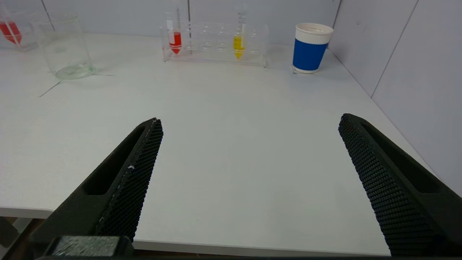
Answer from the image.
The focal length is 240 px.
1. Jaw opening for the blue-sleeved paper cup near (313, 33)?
Roughly 6.1 cm.
